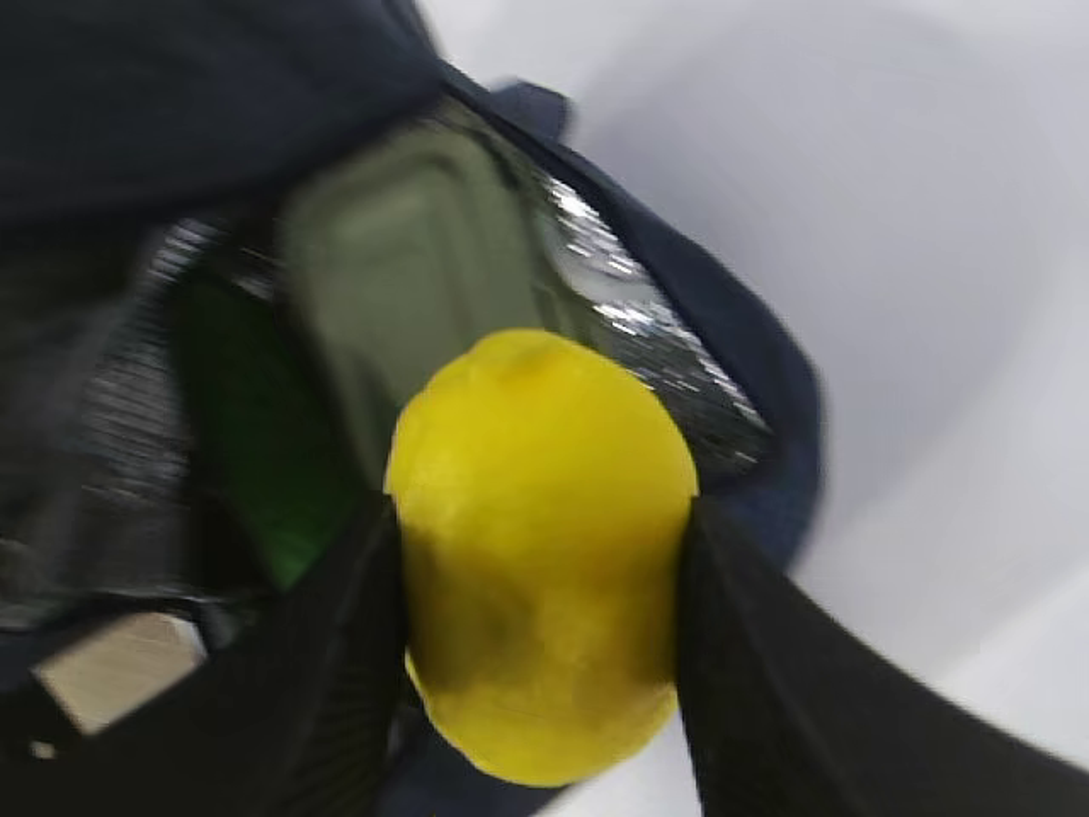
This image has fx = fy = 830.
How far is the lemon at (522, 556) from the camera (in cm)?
10.8
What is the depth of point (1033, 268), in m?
0.28
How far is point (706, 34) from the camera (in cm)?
33.7
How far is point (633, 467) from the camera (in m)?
0.11
